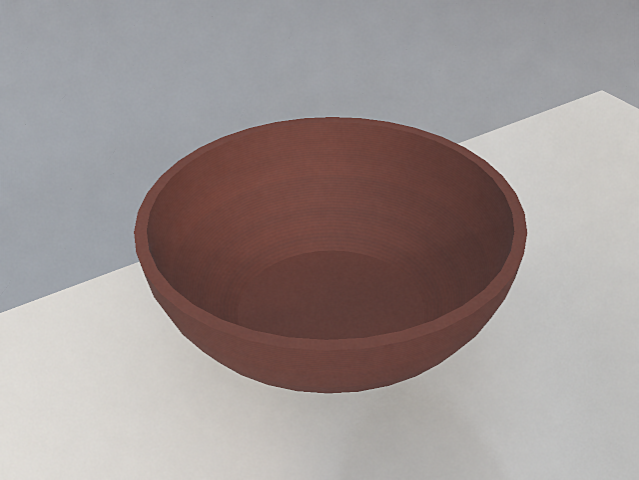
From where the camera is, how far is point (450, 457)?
0.624ft

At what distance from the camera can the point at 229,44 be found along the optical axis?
2.03m

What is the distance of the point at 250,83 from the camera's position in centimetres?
186.7

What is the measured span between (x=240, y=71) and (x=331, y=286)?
1740 millimetres

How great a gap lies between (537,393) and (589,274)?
5.1 cm

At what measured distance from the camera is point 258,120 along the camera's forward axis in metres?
1.73

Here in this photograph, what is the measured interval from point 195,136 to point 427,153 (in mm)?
1491

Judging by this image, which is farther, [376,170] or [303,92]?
[303,92]

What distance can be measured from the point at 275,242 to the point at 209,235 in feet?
0.07

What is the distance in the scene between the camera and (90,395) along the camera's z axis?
0.21m

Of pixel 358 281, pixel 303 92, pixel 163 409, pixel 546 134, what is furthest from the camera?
pixel 303 92

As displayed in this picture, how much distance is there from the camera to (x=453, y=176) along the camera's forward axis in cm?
23.1

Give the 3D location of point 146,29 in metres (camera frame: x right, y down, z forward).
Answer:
(-0.436, -0.529, 2.111)

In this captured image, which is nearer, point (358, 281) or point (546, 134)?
point (358, 281)

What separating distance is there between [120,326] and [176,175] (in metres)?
0.04

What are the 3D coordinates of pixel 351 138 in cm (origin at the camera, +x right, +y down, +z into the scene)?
(0.9, -2.9, 24.2)

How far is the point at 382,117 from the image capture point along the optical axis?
1.74m

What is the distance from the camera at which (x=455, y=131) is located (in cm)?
168.6

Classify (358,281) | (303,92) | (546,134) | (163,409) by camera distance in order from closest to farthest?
(163,409) < (358,281) < (546,134) < (303,92)

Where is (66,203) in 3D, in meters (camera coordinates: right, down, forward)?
(-0.455, -0.065, 1.507)

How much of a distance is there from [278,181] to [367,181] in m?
0.03

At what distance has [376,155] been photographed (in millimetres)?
243
